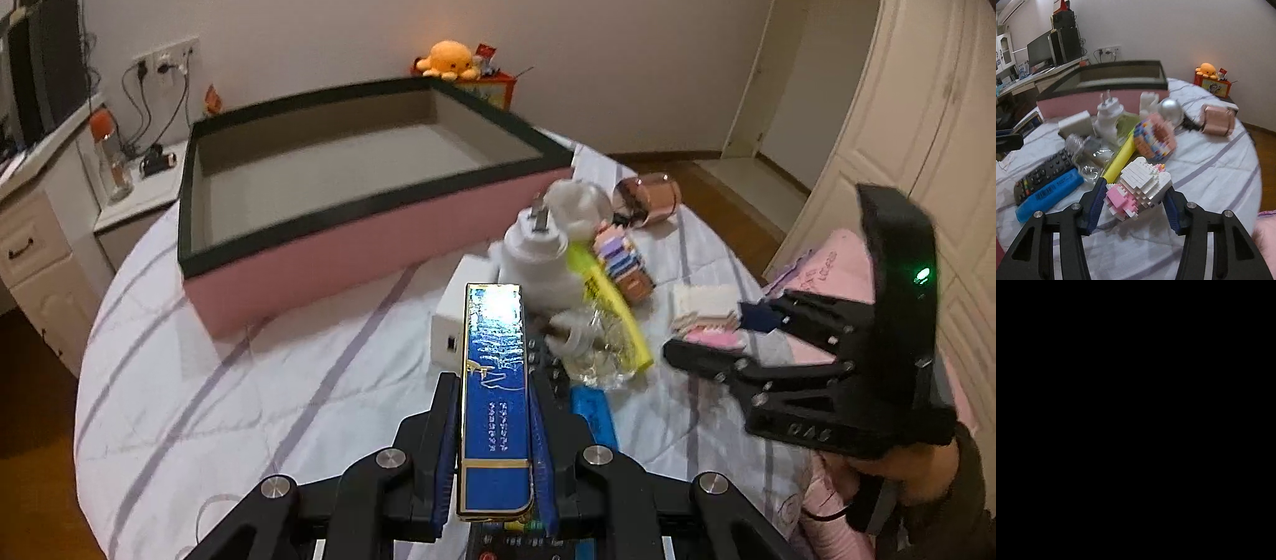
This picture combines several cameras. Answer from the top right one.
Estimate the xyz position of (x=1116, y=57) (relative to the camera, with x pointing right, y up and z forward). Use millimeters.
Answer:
(-192, 828, 1140)

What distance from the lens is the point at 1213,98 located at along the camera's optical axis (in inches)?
10.96

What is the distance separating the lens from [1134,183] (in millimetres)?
92

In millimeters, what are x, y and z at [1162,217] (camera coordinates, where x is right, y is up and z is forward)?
(25, -71, 105)

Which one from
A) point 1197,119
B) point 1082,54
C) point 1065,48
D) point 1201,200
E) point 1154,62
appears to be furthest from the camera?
point 1082,54

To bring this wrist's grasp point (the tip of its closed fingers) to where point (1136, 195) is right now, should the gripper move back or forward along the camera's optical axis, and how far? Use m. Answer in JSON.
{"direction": "back", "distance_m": 0.036}

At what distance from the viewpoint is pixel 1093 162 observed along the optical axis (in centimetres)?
14.4

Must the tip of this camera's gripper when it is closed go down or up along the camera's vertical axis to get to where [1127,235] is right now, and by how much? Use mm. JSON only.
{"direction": "down", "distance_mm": 40}

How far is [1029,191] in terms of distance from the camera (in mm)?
116

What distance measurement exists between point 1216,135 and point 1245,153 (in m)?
0.06

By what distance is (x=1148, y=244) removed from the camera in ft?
0.29

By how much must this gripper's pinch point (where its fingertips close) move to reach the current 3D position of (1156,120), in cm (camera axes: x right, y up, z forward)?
(2.6, 6.7, 2.8)

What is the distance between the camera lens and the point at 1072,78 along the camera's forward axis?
36.1 centimetres

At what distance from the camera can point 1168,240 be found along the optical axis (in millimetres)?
88

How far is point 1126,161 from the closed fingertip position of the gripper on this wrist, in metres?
0.03

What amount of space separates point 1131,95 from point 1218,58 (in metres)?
1.28

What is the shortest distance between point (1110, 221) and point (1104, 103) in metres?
0.14

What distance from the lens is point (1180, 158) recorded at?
155mm

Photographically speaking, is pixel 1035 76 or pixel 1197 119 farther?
pixel 1035 76

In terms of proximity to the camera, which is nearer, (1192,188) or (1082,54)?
(1192,188)

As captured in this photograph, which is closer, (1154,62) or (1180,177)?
(1180,177)

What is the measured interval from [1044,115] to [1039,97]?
0.05m

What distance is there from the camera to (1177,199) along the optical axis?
80mm

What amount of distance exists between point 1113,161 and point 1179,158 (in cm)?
8.0

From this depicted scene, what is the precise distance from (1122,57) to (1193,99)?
3.811 ft

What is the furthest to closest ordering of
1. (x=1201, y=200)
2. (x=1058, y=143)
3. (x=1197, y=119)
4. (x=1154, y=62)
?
(x=1154, y=62)
(x=1197, y=119)
(x=1058, y=143)
(x=1201, y=200)

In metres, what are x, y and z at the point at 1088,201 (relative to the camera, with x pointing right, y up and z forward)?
(-0.032, -0.040, 0.077)
